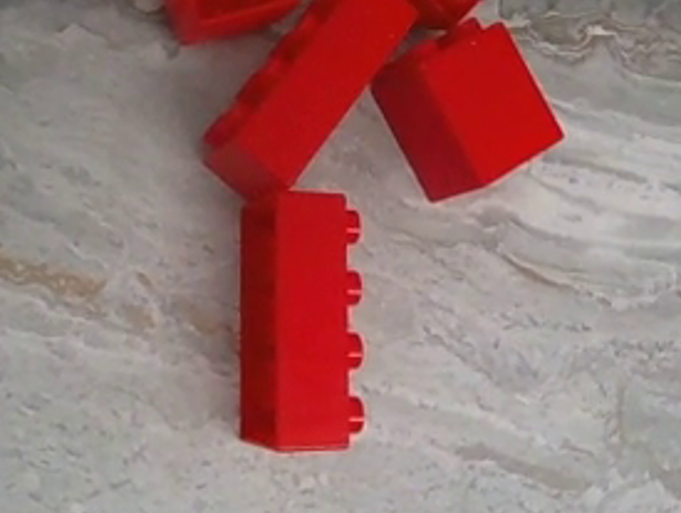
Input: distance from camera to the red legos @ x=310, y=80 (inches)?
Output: That's 9.8 in.
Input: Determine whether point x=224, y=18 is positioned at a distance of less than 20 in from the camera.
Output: Yes
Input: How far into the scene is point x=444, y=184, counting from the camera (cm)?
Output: I'd say 28.2 cm.
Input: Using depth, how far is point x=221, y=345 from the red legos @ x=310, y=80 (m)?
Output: Best guess: 0.075 m.
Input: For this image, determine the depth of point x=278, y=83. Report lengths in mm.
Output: Around 246 mm.
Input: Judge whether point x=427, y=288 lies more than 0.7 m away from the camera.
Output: No
